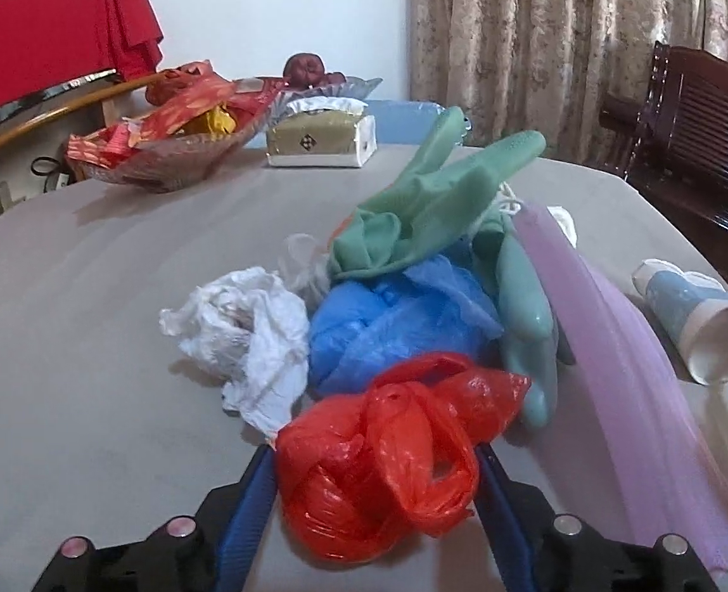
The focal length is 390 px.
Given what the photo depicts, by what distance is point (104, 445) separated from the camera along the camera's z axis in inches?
5.58

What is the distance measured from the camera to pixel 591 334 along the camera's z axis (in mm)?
118

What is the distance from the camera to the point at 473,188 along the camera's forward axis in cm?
13.4

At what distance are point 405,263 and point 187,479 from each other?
0.12 metres

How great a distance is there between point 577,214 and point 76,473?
426 millimetres

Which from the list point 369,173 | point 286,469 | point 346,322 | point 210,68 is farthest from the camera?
point 210,68

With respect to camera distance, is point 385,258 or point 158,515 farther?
point 385,258

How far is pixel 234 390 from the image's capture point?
160 millimetres

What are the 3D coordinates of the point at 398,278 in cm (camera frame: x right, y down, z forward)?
(1.4, -0.7, 16.4)

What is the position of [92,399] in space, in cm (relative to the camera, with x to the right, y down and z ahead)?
(-14.5, 4.9, 16.4)

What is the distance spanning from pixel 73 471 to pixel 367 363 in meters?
0.15

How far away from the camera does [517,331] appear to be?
123 mm

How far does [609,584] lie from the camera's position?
0.145 feet

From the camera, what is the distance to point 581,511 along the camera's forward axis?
111 mm

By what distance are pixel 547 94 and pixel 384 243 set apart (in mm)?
2085

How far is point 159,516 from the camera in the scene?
11.6 cm

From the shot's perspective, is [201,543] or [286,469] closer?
[201,543]

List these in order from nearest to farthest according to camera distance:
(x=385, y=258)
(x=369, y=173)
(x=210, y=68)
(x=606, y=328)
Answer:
(x=606, y=328) → (x=385, y=258) → (x=369, y=173) → (x=210, y=68)

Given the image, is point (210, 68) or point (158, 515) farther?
point (210, 68)

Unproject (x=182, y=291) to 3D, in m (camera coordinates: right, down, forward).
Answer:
(-0.122, -0.006, 0.242)

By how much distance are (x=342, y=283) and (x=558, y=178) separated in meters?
0.37

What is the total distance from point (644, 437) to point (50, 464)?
0.25m

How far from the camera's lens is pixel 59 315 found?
23.2cm
